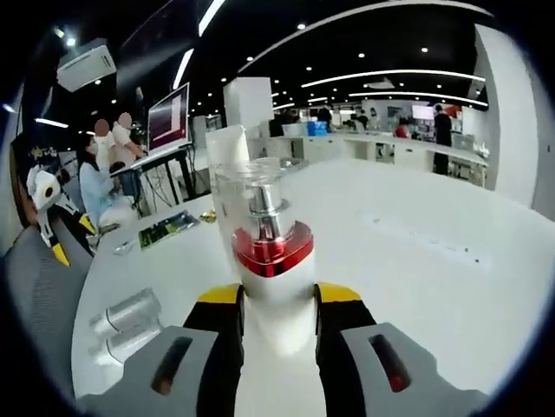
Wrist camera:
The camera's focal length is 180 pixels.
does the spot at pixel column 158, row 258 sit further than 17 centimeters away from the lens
Yes

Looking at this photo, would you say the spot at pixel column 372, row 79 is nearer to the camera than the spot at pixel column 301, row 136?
No

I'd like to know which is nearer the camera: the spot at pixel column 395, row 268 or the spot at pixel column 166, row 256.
spot at pixel column 395, row 268

